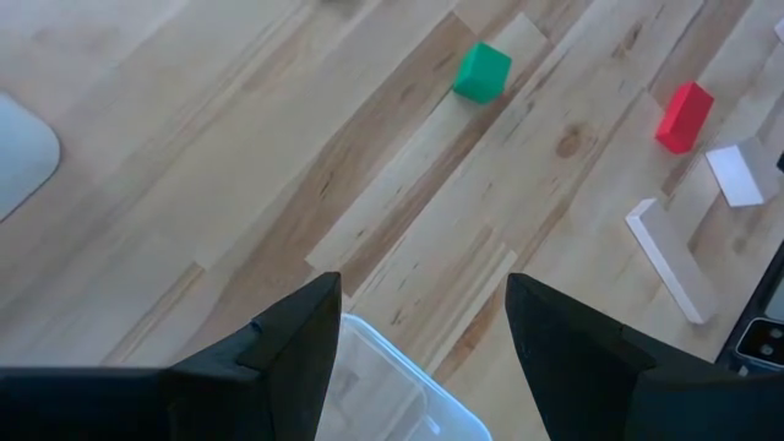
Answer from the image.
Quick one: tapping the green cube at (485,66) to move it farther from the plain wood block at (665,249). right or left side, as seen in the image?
right

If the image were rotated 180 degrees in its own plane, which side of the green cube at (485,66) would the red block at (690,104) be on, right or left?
left

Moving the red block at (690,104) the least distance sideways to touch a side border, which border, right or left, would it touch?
right

